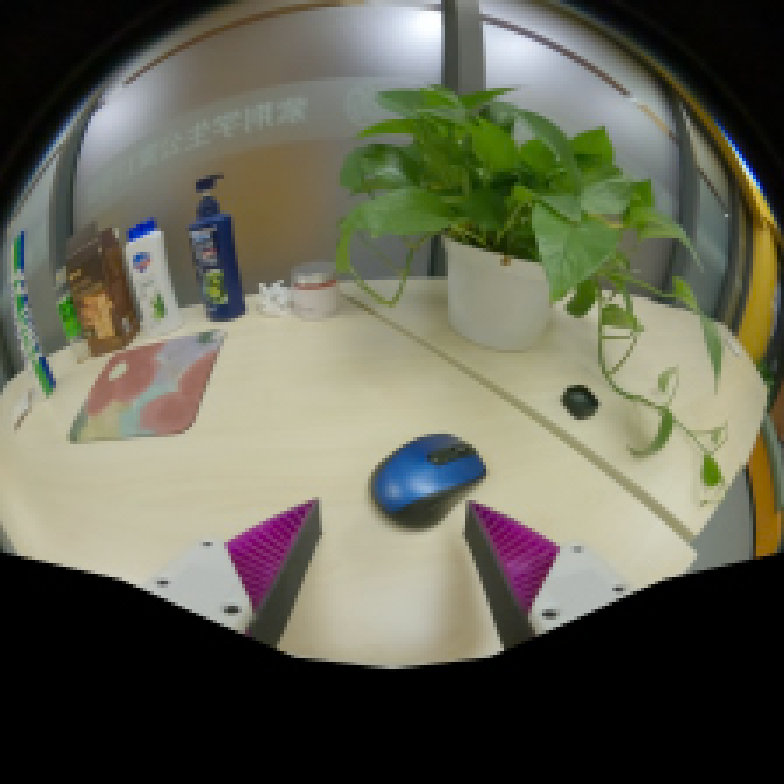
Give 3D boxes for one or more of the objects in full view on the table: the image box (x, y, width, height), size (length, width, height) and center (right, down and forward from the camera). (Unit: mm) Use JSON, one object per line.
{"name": "blue computer mouse", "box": [371, 434, 115, 94], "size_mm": [79, 51, 39], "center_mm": [26, 65, 216]}

